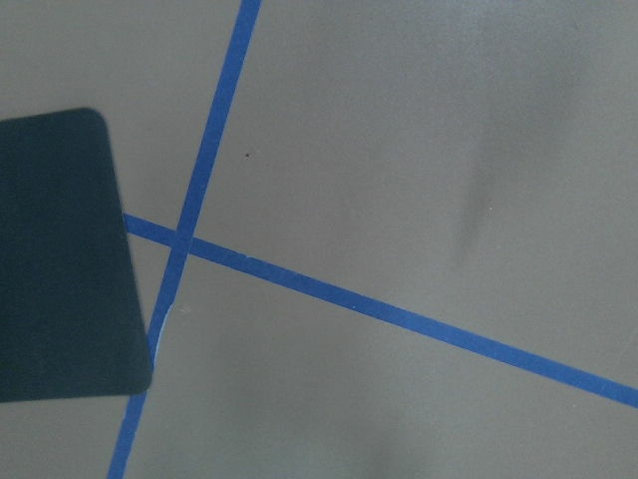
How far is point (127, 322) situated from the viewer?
0.868ft

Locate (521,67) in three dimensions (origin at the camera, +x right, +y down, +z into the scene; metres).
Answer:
(0.100, -0.084, 0.226)

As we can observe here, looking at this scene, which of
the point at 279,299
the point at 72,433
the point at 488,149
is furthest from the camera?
the point at 72,433

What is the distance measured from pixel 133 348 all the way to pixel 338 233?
5.41 inches

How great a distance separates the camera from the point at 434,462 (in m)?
0.262

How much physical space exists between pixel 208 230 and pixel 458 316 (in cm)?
14.4

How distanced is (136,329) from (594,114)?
0.884 ft

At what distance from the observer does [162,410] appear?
0.273m

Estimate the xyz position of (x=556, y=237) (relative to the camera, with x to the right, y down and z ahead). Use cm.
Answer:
(12.2, 0.0, 23.7)

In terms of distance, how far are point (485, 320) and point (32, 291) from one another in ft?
0.845

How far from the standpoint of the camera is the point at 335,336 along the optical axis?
256 mm

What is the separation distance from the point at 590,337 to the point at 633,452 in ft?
0.235

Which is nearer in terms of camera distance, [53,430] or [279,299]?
[279,299]

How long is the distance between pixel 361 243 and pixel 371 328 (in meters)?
0.048

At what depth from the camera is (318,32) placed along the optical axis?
9.13 inches

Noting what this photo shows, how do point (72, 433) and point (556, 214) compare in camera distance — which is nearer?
point (556, 214)

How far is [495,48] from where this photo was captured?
225 millimetres

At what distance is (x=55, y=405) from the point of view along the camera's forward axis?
0.918 feet

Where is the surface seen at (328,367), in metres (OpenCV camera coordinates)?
(0.005, 0.073, 0.259)

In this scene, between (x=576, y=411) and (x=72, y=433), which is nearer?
(x=576, y=411)

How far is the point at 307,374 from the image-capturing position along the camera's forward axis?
261 mm

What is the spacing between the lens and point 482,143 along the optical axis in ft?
0.764

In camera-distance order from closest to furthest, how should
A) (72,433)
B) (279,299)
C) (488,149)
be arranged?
(488,149) → (279,299) → (72,433)
